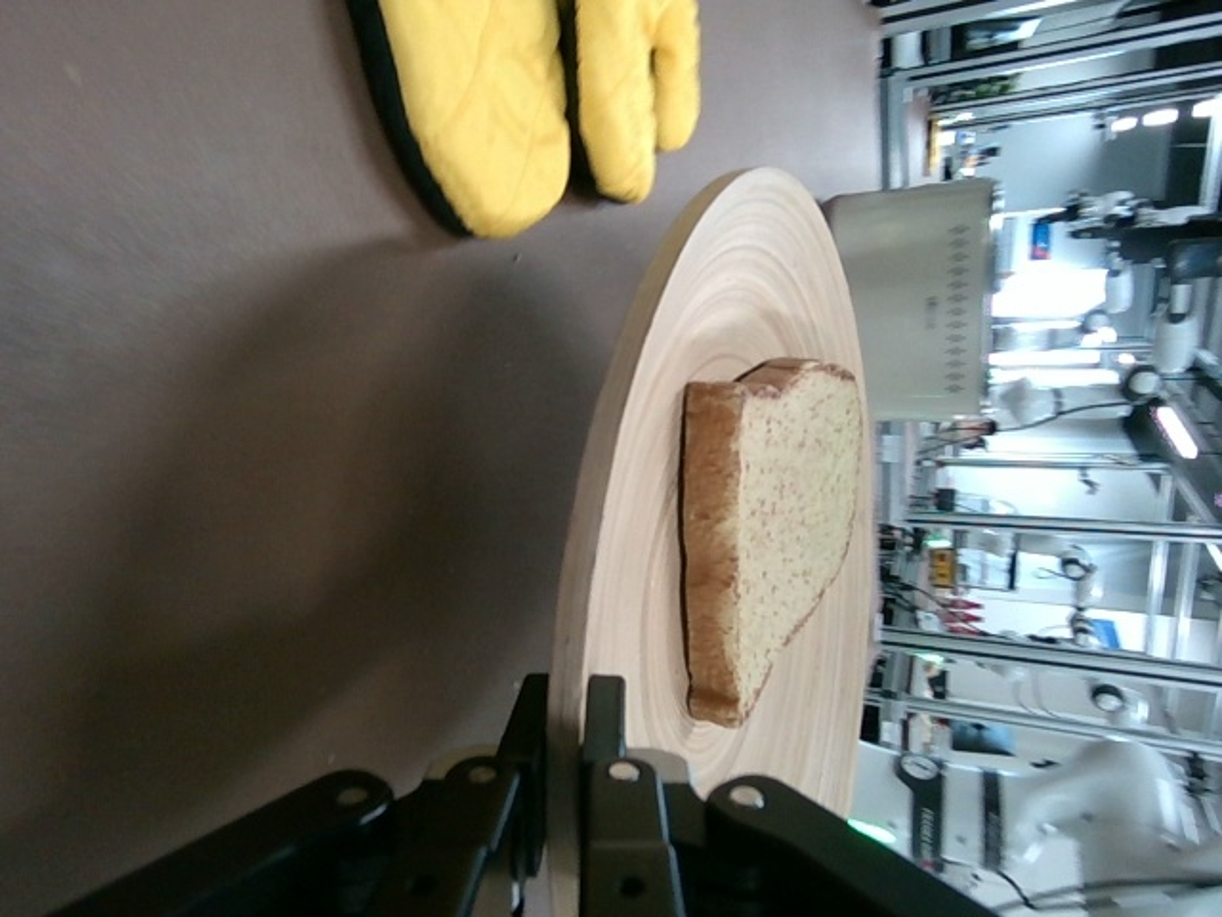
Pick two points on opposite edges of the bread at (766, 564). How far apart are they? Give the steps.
Physical span ~ 11.5 cm
Endpoints: (761, 694), (775, 359)
Span in pixels = sqrt((775 - 761)**2 + (694 - 359)**2) = 335 px
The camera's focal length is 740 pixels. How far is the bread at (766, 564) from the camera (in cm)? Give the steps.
Depth = focal length * physical span / span in pixels = 740 * 11.5 / 335 = 25.4 cm
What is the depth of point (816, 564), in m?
0.292
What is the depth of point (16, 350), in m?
0.131
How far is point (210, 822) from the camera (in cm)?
16.9
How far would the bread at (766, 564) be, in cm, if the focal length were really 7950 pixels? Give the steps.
Depth = focal length * physical span / span in pixels = 7950 * 11.5 / 335 = 272.9 cm
